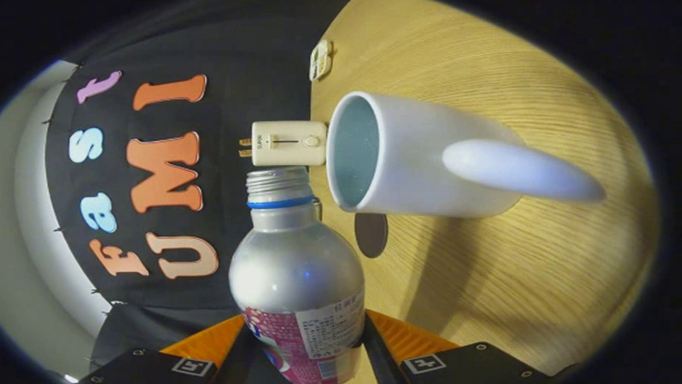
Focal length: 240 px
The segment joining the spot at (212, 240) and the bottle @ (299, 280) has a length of 1.01m.
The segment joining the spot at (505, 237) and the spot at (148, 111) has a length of 0.98m.
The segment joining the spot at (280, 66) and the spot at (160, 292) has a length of 1.39m.
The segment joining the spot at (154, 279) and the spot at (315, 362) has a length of 1.30m.
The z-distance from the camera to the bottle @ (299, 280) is 0.09m.
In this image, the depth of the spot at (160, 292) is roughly 0.93m.
